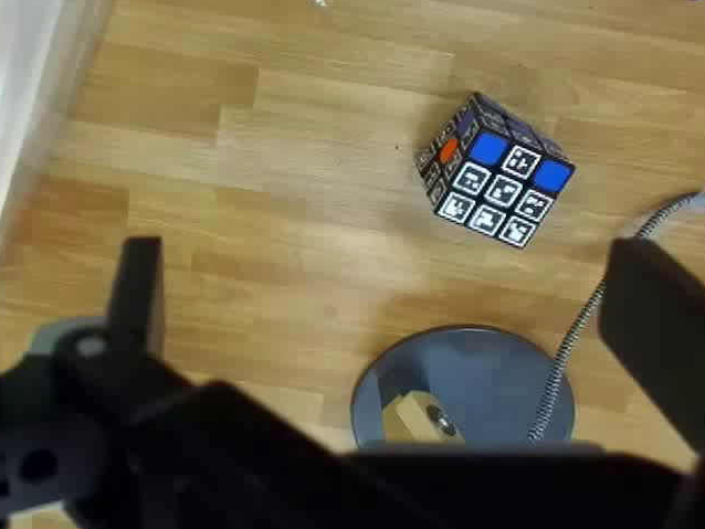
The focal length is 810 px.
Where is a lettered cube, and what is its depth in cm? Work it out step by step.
Pixel: (493, 169)
Edge pixels: (435, 138), (548, 212)
Size in the image = √((548 − 435)² + (212 − 138)²) = 135 px
True size ≈ 7.6 cm
Distance from the camera = focal length × true size ÷ size in the image = 810 × 7.6 ÷ 135 = 45.6 cm
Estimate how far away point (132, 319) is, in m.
0.126
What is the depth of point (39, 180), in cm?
50.6
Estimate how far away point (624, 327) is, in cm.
15.2
